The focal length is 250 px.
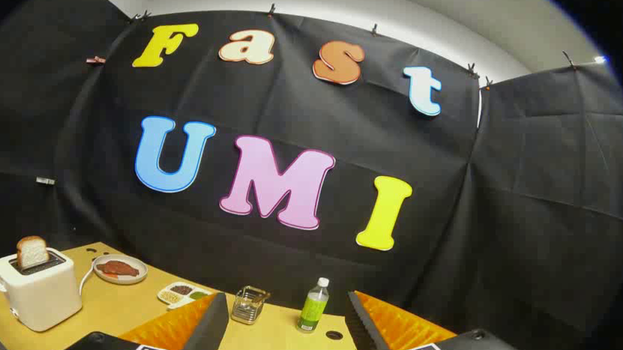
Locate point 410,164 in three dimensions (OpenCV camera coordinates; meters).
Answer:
(0.374, -0.051, 0.878)

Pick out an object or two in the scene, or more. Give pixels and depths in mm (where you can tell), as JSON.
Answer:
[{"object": "white toaster", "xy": [40, 292]}, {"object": "green bottle", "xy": [312, 305], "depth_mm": 570}, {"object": "white compartment dish", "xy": [183, 292], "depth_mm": 592}, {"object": "clear glass jar", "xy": [249, 305]}, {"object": "round plate", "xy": [121, 277], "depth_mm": 528}]

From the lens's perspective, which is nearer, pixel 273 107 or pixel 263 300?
pixel 263 300

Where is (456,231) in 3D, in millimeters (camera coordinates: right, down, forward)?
(586, 241, 842)

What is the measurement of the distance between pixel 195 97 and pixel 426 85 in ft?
3.168

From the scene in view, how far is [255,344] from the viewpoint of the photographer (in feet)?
1.475

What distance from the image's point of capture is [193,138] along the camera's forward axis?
82.7 cm

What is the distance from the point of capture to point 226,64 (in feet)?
2.880

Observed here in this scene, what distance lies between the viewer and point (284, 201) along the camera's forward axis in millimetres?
832

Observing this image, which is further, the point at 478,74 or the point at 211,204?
the point at 478,74

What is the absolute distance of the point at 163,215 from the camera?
78.6 cm

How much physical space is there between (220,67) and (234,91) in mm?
167

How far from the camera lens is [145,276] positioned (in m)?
0.615

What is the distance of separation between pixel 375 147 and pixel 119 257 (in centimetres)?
105.1

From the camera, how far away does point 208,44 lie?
0.889 m

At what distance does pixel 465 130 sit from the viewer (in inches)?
36.52

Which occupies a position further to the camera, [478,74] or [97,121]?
[478,74]

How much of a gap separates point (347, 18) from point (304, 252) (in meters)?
1.253
